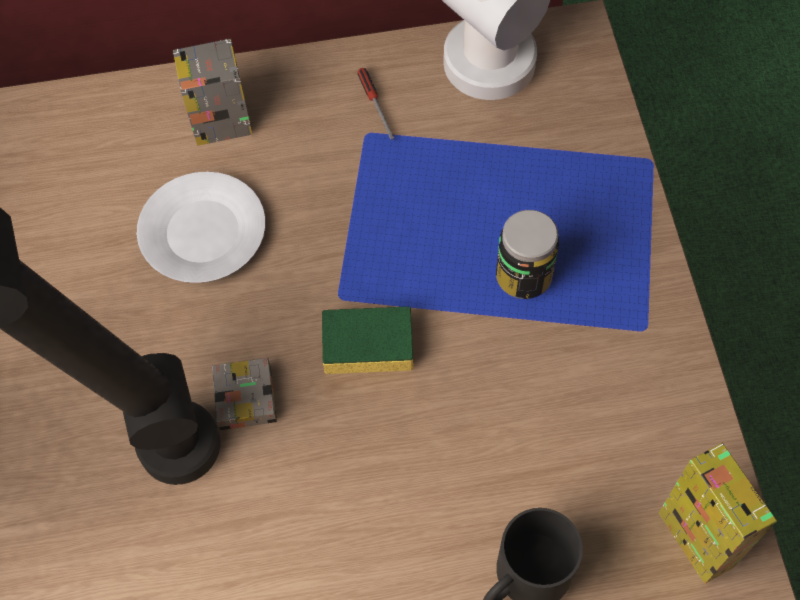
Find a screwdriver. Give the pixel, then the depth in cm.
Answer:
[373, 96], 159.7 cm

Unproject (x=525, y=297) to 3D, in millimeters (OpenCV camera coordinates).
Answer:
(155, -3, 1456)

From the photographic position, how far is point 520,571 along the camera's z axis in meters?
1.309

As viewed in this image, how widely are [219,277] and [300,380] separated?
0.170 metres

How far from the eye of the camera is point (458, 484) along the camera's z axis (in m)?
1.360

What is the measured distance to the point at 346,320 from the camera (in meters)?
1.417

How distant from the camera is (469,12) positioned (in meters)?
1.488

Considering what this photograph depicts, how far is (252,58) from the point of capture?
1.646 m

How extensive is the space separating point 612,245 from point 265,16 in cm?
72.5

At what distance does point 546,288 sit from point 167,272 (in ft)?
1.553

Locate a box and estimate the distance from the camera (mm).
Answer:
(715,513), 1180 mm

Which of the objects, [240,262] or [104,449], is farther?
[240,262]

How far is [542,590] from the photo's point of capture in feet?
4.008

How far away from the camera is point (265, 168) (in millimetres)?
1563

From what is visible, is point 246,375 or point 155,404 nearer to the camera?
point 155,404

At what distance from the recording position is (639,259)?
4.885ft

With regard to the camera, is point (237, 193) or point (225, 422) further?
point (237, 193)

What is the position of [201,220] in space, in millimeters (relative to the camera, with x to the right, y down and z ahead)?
(-257, -103, 1523)

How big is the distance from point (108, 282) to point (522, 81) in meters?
0.608
